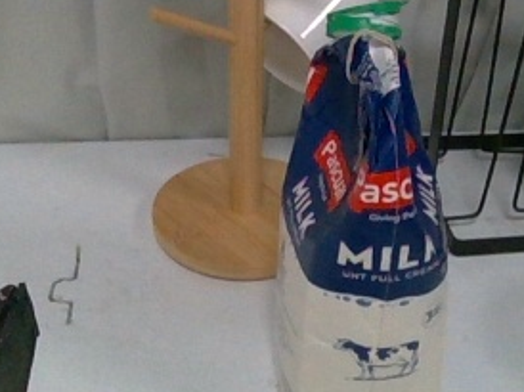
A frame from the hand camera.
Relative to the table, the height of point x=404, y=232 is 14 cm.
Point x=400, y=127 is 18 cm above the table.
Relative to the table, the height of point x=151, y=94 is 5 cm.
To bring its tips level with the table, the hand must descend 25 cm.
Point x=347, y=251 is 13 cm above the table.
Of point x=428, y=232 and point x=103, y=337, point x=103, y=337 is lower.
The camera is 32 cm above the table.
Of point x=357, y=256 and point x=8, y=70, point x=357, y=256 is higher.
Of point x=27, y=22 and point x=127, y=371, point x=127, y=371 is lower.
